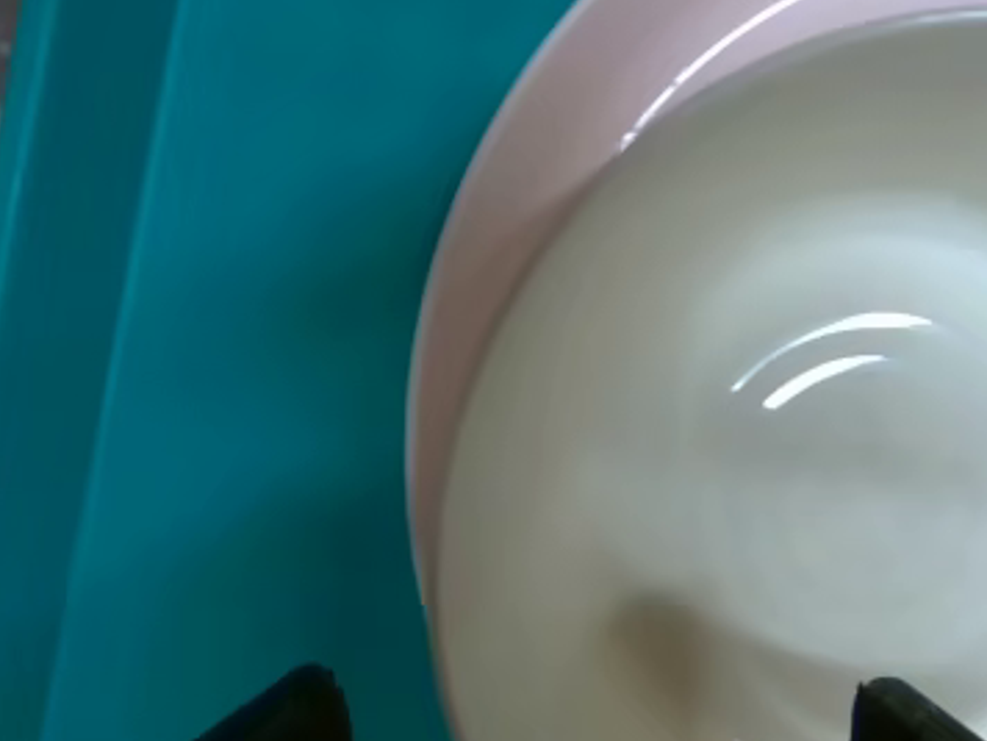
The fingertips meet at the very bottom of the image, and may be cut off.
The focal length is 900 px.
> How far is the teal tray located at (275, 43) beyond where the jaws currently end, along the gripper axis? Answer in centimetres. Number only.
8.4
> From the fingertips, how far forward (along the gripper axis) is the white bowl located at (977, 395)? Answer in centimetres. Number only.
5.7
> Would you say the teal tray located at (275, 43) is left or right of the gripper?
left
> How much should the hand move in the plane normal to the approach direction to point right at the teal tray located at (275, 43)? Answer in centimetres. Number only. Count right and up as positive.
-5.2, 6.0
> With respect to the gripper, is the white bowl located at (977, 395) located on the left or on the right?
right
